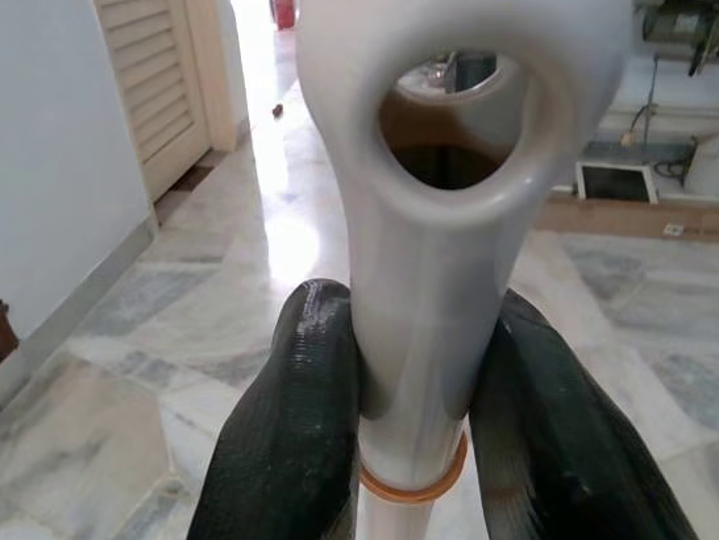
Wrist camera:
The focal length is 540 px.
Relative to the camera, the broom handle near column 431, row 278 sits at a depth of 64 mm.
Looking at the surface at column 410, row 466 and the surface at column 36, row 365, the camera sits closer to the surface at column 410, row 466.
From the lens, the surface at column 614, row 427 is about 62 mm away.
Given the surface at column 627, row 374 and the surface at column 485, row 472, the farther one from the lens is the surface at column 627, row 374.
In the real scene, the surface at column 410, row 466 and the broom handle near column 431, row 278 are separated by 50 mm, point to point.
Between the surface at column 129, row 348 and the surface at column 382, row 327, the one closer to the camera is the surface at column 382, row 327.
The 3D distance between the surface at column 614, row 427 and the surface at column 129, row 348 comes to 1261 mm.
